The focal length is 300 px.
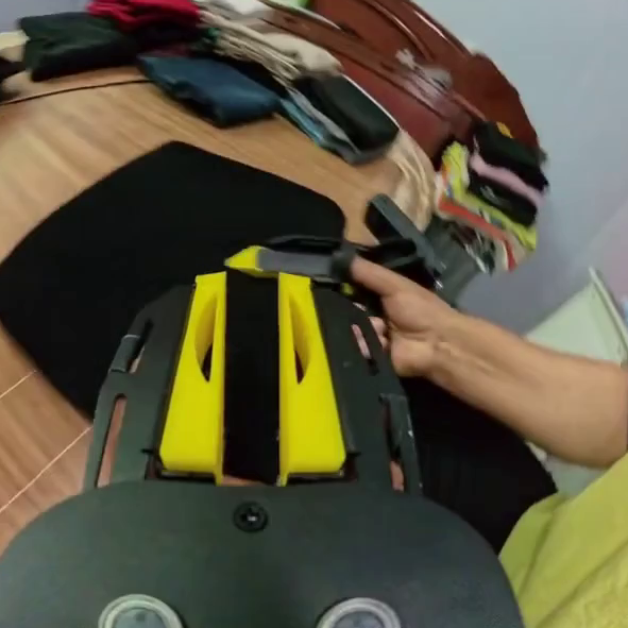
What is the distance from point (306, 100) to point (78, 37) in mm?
862

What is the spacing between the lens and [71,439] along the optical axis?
20.9 centimetres

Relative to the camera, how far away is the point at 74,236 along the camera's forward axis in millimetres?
280

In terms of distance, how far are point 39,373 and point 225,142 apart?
0.678 m

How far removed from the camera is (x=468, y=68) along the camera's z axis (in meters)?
1.113

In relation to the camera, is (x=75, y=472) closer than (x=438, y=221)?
Yes

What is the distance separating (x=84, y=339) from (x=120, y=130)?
0.555 meters

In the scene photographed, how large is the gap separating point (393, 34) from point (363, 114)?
79.2cm

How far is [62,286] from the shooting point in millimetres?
249

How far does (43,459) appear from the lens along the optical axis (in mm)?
184

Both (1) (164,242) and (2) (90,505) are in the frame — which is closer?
(2) (90,505)

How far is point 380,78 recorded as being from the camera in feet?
3.922

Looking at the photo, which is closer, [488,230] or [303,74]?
[303,74]

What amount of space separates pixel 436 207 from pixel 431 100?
566mm

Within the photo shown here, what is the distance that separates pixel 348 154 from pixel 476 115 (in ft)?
2.892

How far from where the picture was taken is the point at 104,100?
53.2cm

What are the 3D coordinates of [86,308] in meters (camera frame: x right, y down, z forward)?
(-0.234, -0.001, 0.253)

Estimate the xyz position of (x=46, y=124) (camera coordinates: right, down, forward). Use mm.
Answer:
(-566, -411, 388)

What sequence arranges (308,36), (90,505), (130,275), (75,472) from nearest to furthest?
(90,505) → (75,472) → (130,275) → (308,36)

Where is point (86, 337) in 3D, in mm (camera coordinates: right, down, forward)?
(-222, 29, 241)

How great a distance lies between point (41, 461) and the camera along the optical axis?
0.182 metres

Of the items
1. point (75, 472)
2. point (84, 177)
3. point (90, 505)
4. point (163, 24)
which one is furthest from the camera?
point (163, 24)

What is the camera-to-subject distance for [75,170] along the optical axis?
379mm
